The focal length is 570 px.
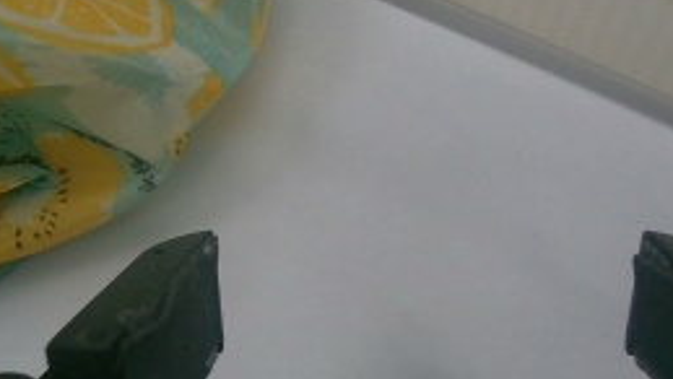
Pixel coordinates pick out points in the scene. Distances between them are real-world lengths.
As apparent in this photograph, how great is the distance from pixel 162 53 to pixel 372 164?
0.236ft

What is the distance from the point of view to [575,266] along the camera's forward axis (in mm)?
163

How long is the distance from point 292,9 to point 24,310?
0.147 meters

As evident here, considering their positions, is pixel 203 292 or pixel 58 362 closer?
pixel 58 362

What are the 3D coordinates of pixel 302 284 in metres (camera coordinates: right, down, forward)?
(-0.009, 0.027, 0.160)

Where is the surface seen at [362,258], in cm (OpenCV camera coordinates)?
(0.8, 2.0, 16.5)

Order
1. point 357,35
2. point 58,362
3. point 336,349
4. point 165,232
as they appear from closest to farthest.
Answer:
point 58,362, point 336,349, point 165,232, point 357,35

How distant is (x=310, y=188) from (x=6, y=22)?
8.9cm

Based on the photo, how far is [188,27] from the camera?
16.0 centimetres

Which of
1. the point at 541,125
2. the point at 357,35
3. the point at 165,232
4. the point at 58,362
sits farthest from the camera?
the point at 357,35

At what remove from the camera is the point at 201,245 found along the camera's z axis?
0.298ft

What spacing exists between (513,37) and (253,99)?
4.08 inches

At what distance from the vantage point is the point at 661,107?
0.199 metres

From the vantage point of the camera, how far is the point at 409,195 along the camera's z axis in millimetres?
179

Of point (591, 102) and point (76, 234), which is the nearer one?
point (76, 234)

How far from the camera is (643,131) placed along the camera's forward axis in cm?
19.3

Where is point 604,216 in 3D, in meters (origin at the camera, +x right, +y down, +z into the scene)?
(0.085, 0.009, 0.174)

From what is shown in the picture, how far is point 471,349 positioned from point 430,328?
0.49 inches

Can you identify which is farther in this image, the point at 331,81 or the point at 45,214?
the point at 331,81

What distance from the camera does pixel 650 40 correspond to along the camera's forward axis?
0.616 ft

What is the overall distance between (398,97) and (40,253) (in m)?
0.125

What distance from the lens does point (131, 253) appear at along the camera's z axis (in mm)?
166

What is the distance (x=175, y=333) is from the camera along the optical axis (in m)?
0.078
